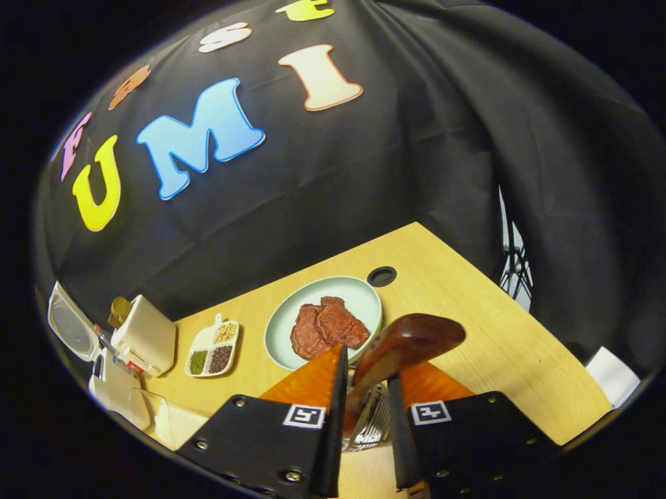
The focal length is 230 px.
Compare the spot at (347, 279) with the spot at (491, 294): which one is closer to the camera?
The spot at (491, 294).
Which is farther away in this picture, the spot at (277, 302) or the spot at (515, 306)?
The spot at (277, 302).
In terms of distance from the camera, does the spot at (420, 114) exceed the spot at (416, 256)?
Yes.
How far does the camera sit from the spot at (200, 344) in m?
0.403 metres.
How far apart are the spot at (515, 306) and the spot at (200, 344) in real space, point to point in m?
0.606 metres.
